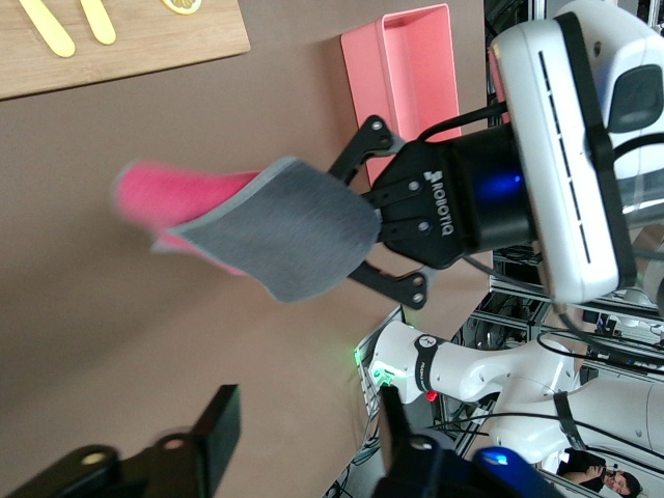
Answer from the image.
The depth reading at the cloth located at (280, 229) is 21.6 centimetres.
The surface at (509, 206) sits 22.4 centimetres from the camera.
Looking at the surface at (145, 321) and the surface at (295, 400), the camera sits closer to the surface at (145, 321).
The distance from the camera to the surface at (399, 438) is 11.8 centimetres.
